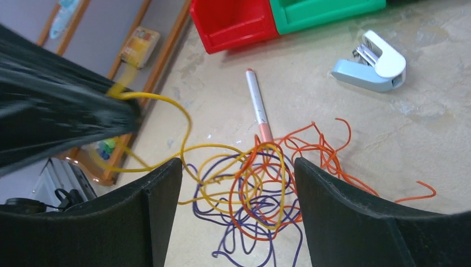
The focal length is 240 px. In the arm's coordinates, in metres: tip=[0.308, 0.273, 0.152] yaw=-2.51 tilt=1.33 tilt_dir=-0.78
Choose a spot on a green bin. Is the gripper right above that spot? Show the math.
Green bin: at (298, 14)
Where the gripper would land: (310, 192)
Gap right in the picture ≈ 0.024 m (measured parallel to the ground, though from here the point appears left of the landing spot)
Gap up in the picture ≈ 0.202 m
Picture right, in the arm's axes = (cos(yaw), sin(yaw)) = (cos(-2.51), sin(-2.51)) = (-0.807, -0.590)
Picture up, in the arm's axes = (-sin(yaw), cos(yaw)) = (0.590, -0.807)
Move = gap right × picture right + gap up × picture up = 0.024 × (-0.807, -0.590) + 0.202 × (0.590, -0.807) = (0.100, -0.177) m
Target = tip + move = (0.308, 0.273) + (0.100, -0.177) = (0.408, 0.096) m
Distance to move = √(0.100² + (-0.177)²) = 0.203 m
Lined up (within 0.02 m)? 0.203 ≥ 0.02, so no
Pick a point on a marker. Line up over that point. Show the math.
Marker: at (264, 126)
Where the gripper would land: (310, 192)
Gap right in the picture ≈ -0.046 m
Gap up in the picture ≈ 0.084 m
Picture right, in the arm's axes = (cos(yaw), sin(yaw)) = (cos(-2.51), sin(-2.51)) = (-0.807, -0.590)
Picture up, in the arm's axes = (-sin(yaw), cos(yaw)) = (0.590, -0.807)
Move = gap right × picture right + gap up × picture up = -0.046 × (-0.807, -0.590) + 0.084 × (0.590, -0.807) = (0.087, -0.041) m
Target = tip + move = (0.308, 0.273) + (0.087, -0.041) = (0.395, 0.232) m
Distance to move = √(0.087² + (-0.041)²) = 0.096 m
Lined up to begin with (within 0.02 m)? 0.096 ≥ 0.02, so no
